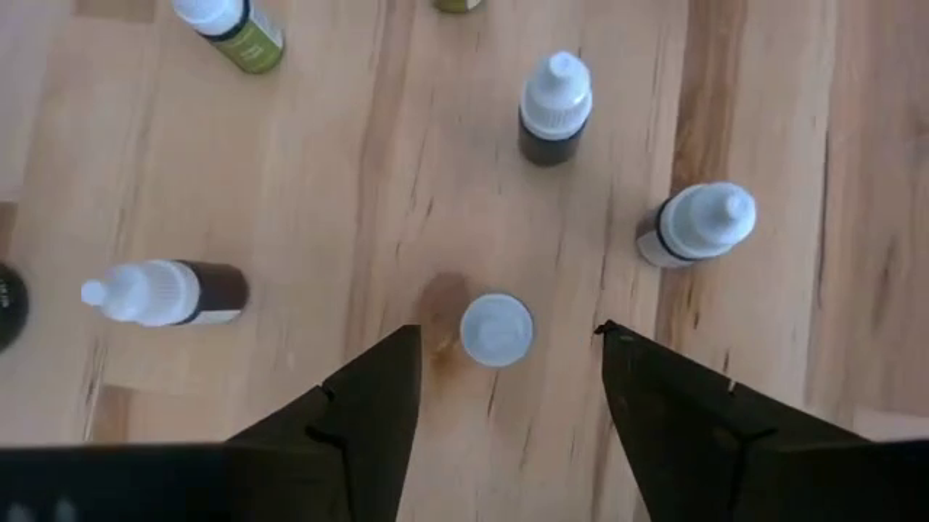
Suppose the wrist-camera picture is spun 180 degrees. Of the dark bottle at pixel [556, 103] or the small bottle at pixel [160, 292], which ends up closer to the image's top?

the small bottle

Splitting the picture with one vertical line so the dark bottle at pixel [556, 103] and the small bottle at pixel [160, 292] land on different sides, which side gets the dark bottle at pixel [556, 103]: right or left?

right

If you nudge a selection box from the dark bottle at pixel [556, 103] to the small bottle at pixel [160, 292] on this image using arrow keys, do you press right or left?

left

